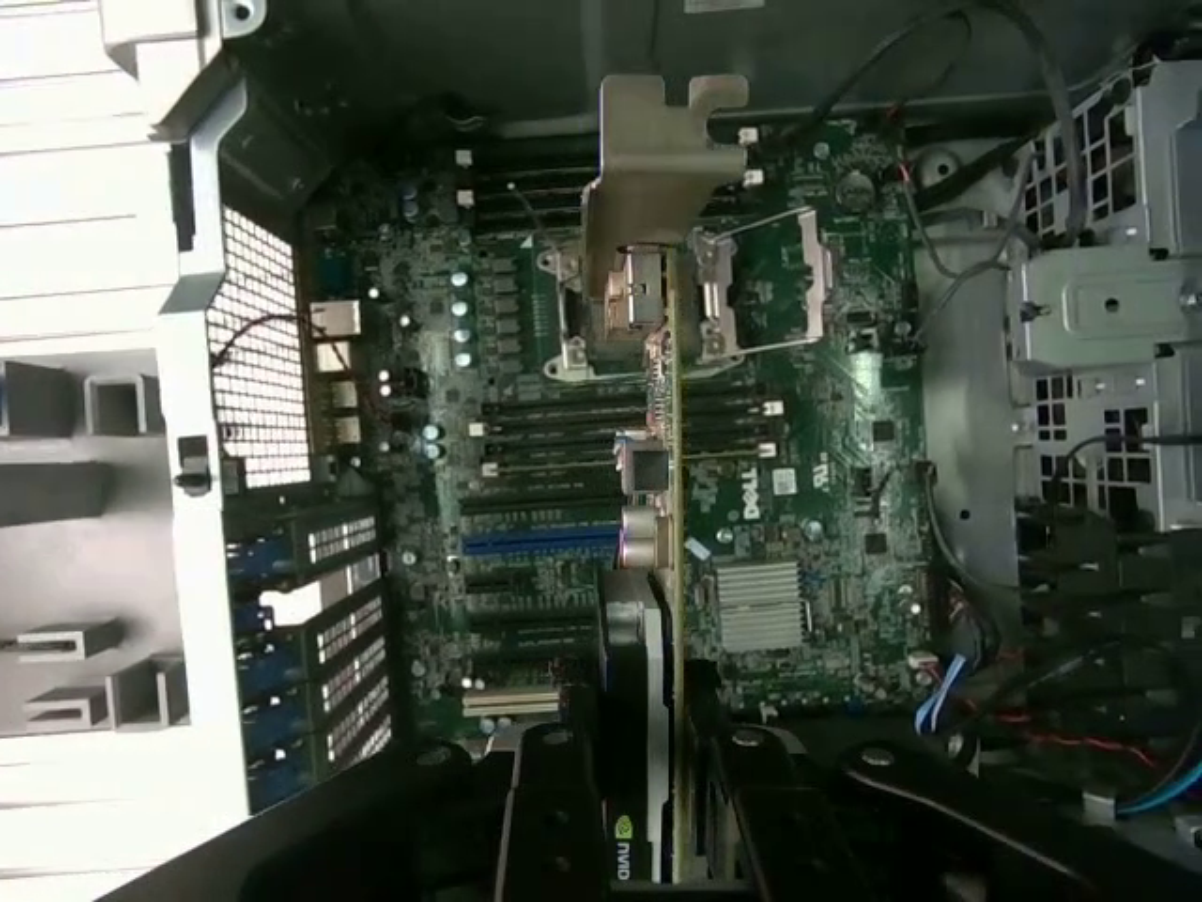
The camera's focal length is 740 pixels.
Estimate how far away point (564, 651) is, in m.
0.387
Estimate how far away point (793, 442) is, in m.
0.383
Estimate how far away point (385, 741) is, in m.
0.369
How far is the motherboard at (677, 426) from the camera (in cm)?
38.0
